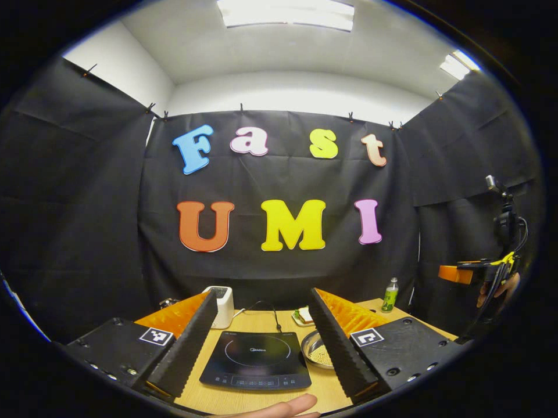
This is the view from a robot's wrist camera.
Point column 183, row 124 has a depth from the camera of 103 cm.
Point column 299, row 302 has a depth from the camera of 87 cm.
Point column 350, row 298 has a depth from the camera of 87 cm.
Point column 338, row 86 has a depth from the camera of 151 cm.
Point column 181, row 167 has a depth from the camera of 96 cm.
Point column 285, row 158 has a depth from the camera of 103 cm.
